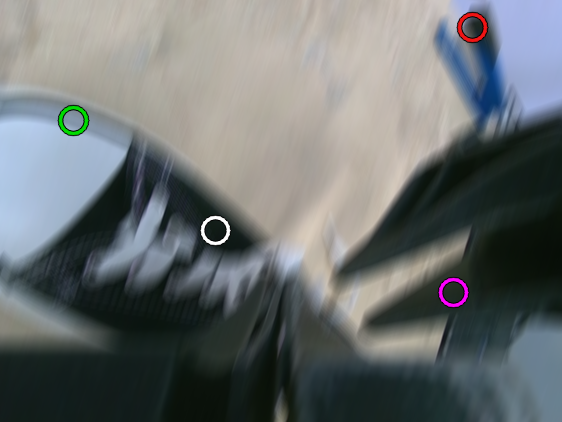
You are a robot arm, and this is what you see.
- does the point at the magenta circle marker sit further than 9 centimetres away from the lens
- Yes
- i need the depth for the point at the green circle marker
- 15.8 centimetres
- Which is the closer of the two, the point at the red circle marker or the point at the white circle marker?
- The point at the white circle marker
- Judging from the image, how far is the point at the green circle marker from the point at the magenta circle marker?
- 17.5 centimetres
